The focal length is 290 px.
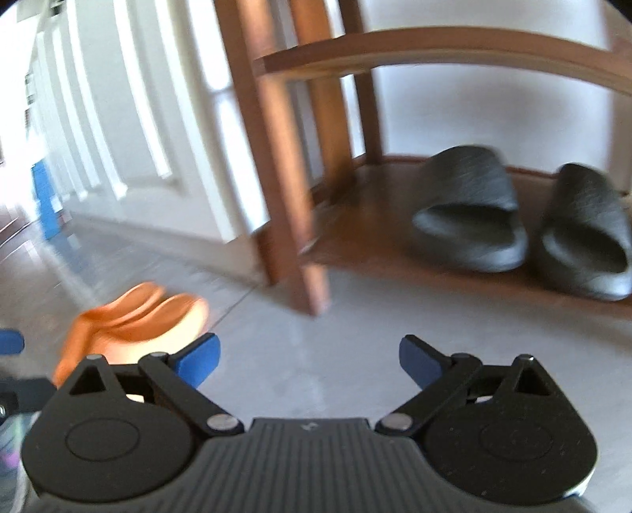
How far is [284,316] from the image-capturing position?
39.1 centimetres

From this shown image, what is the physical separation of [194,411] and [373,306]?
330 millimetres

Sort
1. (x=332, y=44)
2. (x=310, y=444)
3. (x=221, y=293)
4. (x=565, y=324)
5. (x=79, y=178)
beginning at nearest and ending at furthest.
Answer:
(x=310, y=444)
(x=332, y=44)
(x=565, y=324)
(x=221, y=293)
(x=79, y=178)

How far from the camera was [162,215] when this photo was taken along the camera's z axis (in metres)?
0.42

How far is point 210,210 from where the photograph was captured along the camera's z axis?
0.34m

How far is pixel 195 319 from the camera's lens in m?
0.37

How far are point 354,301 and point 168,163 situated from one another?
1.011ft

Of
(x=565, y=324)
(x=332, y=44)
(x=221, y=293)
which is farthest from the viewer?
(x=221, y=293)

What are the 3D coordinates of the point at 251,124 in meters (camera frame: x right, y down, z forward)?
(-0.053, -0.124, 0.222)

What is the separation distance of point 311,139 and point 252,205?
0.523 feet

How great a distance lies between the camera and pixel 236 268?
0.44 metres

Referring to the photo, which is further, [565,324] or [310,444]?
[565,324]

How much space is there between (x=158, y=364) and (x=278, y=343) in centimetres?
27.9

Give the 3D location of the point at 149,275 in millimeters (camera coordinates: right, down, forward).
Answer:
(-352, 7, 559)

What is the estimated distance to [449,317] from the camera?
0.33m

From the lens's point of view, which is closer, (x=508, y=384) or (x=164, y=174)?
(x=508, y=384)

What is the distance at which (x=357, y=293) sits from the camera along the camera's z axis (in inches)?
15.74

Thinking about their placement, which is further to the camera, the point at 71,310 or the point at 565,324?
the point at 71,310

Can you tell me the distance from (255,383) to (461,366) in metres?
0.27

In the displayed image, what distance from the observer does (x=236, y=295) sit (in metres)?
0.45

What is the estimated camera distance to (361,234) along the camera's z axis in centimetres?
32.0

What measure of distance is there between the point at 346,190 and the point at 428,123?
223 mm

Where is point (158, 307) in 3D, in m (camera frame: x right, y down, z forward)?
(-0.241, 0.055, 0.412)
